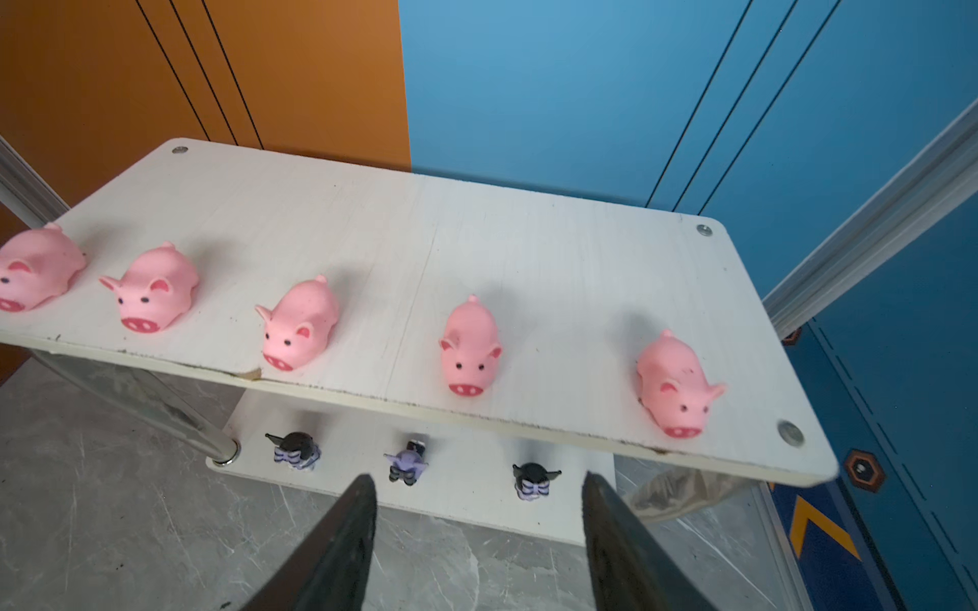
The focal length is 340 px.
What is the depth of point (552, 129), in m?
0.403
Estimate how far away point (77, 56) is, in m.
0.401
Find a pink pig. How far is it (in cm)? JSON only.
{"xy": [677, 397], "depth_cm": 16.5}
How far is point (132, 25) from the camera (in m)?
0.370
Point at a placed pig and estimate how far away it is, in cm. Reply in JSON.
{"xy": [470, 342], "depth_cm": 17.4}
